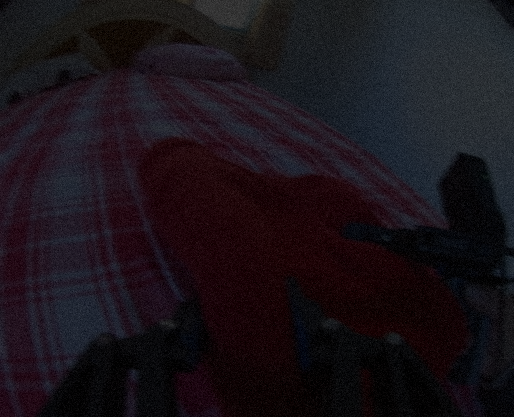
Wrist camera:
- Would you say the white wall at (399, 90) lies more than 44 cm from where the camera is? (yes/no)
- Yes.
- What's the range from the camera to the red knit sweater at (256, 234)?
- 10.5 cm.
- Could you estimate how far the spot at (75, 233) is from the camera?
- 14.7 cm.
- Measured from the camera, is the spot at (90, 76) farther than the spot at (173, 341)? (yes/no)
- Yes.
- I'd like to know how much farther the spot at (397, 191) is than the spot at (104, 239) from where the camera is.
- 32.5 cm.
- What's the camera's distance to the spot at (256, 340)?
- 7.6 cm.
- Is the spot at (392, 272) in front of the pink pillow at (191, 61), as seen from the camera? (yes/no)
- Yes.
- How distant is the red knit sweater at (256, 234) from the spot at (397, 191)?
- 52.7 cm.
